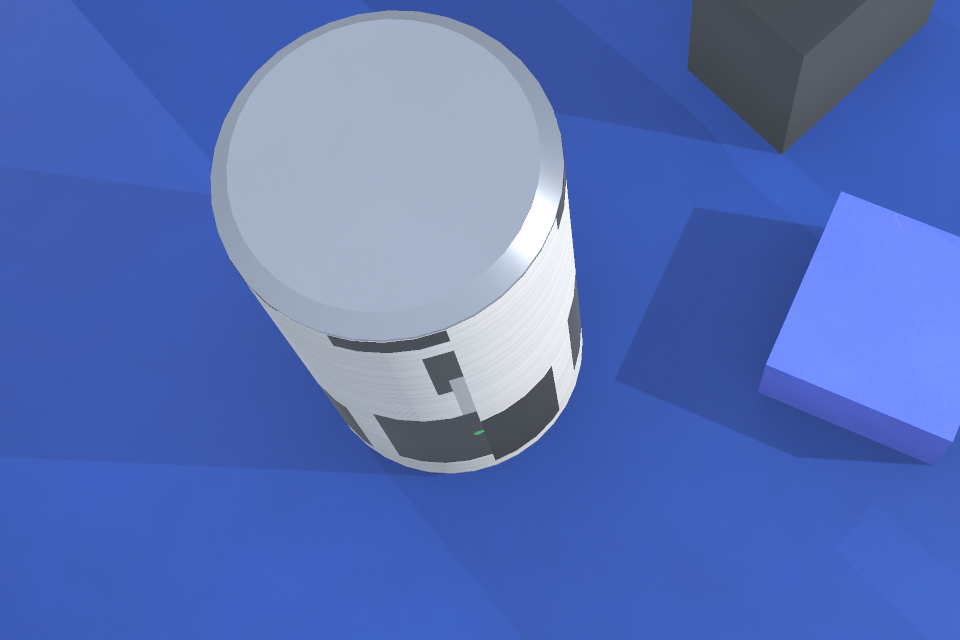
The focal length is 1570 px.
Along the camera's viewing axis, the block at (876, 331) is 14 inches out.
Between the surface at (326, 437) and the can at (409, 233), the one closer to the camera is the can at (409, 233).
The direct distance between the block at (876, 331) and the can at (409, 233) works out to 5 inches.
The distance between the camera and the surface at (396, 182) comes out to 11 inches.
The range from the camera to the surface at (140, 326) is 16 inches.
